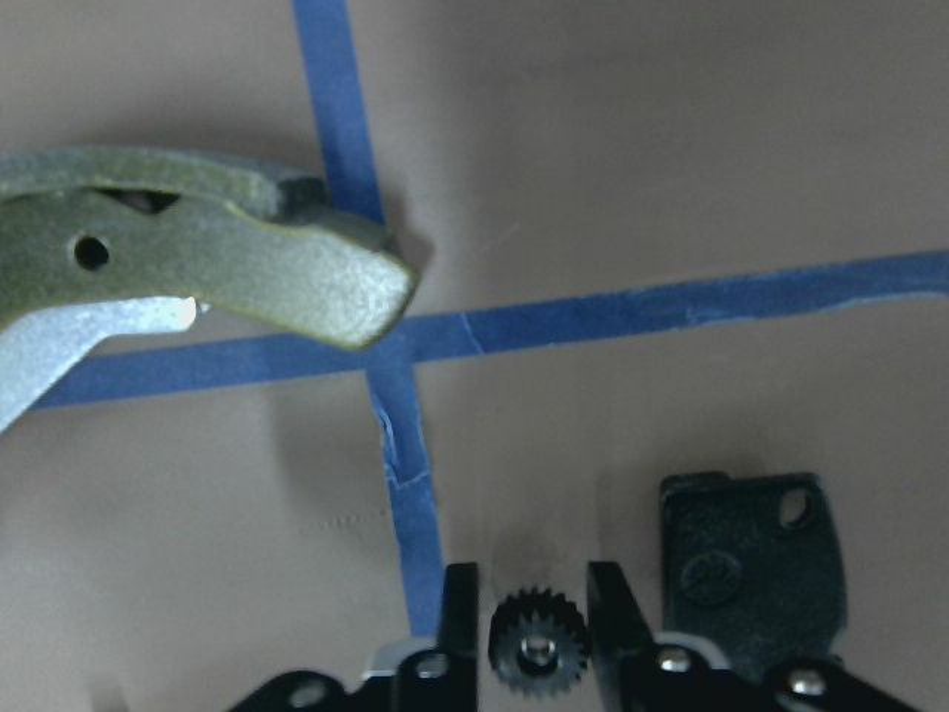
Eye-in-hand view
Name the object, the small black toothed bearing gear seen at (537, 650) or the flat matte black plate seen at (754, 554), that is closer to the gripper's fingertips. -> The small black toothed bearing gear.
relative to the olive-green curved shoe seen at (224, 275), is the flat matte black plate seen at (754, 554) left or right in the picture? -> Right.
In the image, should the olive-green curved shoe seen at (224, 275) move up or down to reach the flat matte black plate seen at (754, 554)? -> Down.
